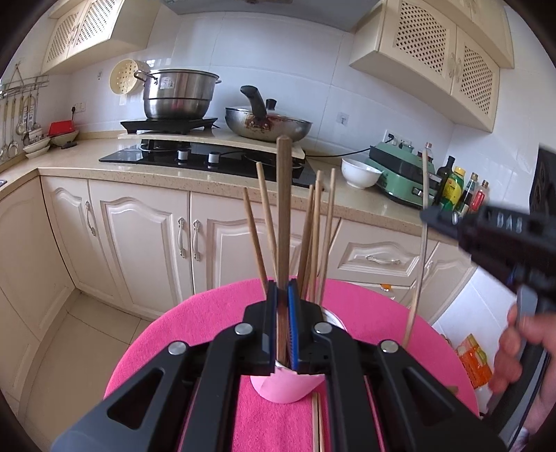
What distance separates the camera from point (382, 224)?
22.13 inches

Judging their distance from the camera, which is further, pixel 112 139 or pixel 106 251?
pixel 112 139

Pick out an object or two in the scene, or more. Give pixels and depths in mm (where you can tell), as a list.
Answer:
- green appliance [403, 170]: 642 mm
- round pink mat [215, 313]: 290 mm
- pink cup [288, 386]: 154 mm
- counter [146, 167]: 512 mm
- dark wooden chopstick [283, 195]
- hob [202, 156]: 630 mm

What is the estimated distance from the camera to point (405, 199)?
670mm

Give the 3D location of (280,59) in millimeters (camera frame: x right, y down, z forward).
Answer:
(3, -817, 764)

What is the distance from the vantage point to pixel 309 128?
0.693 meters

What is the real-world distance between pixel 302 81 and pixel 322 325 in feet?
3.491

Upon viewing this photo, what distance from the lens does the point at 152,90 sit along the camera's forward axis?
0.509 m

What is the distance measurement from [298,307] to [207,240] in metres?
0.546

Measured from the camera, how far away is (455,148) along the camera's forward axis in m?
0.886

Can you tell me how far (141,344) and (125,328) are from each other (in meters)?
0.912

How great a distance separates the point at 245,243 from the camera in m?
0.604

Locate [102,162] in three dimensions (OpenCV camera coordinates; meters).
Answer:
(-0.594, -0.237, 0.506)

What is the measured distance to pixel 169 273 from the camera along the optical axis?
2.218 ft

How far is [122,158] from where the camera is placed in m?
0.546

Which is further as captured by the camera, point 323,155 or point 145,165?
point 323,155

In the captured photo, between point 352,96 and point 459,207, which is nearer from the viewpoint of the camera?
point 459,207

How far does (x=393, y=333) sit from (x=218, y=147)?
0.728 meters
